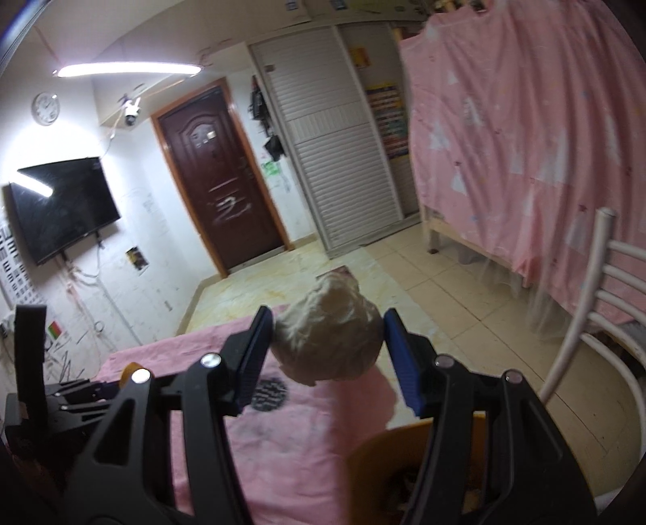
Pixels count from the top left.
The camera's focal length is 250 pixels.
direct distance the pink bed curtain at (525, 141)–the white slatted wardrobe at (343, 170) (cm)	146
measured depth of the pink bed curtain at (525, 141) (cm)	69
line length the spot at (362, 114) to the spot at (348, 120) (cm)	14
range to the white slatted wardrobe at (343, 170) (cm)	197
far object the spot at (356, 220) vs the spot at (348, 120)	spot at (356, 220)
